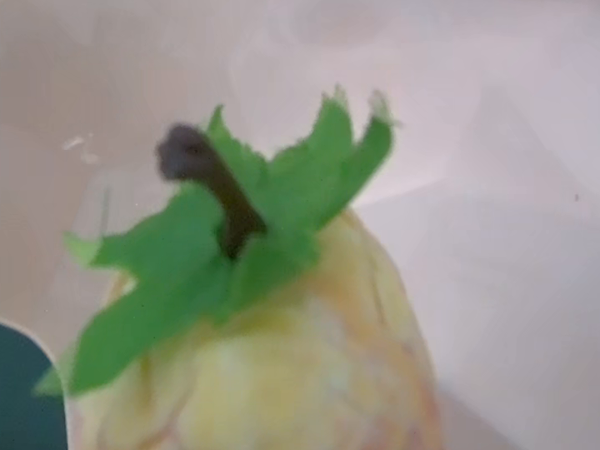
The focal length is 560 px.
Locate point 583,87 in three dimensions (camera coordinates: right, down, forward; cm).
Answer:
(7.7, -3.6, 15.6)

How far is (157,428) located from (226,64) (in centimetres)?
13.4

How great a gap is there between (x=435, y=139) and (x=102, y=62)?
0.362 feet

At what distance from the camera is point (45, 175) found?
0.584 ft

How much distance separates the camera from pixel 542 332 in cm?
16.6

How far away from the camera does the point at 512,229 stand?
17.2 centimetres

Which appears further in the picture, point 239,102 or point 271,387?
point 239,102

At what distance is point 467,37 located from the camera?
165mm

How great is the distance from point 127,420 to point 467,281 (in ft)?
0.427

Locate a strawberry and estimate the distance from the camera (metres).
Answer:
[265,441], 0.065 metres

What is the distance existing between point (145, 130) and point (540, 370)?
0.440 feet

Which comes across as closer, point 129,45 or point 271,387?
point 271,387

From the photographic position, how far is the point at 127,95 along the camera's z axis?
0.596 ft

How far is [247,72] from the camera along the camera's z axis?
18.1 centimetres

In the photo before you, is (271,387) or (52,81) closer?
(271,387)

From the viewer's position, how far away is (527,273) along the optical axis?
0.169 metres

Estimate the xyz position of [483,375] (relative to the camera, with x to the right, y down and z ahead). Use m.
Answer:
(0.050, 0.037, 0.173)

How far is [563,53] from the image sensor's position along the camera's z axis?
15.6 cm

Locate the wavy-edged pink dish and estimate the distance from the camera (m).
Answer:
(567, 49), 0.155 m
